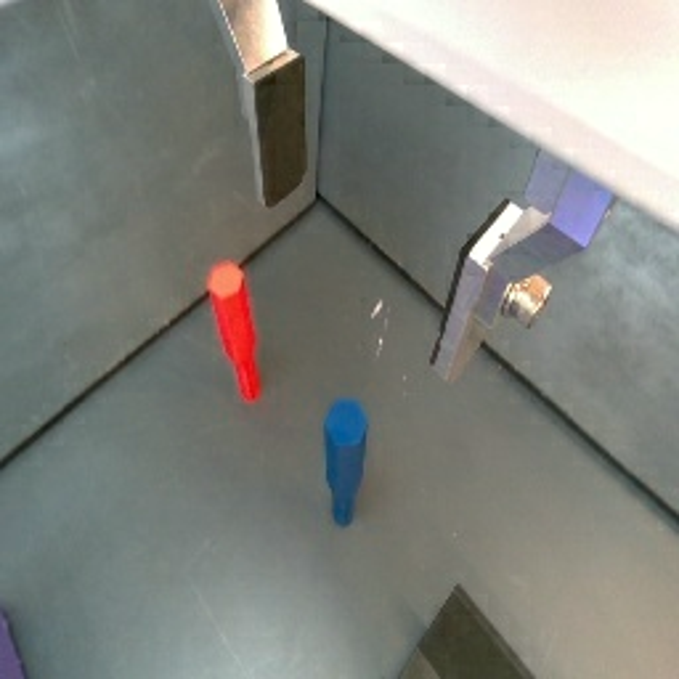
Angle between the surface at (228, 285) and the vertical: 87°
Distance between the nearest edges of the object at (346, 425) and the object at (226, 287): 0.083 m
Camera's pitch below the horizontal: 53°
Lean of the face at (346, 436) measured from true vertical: 87°
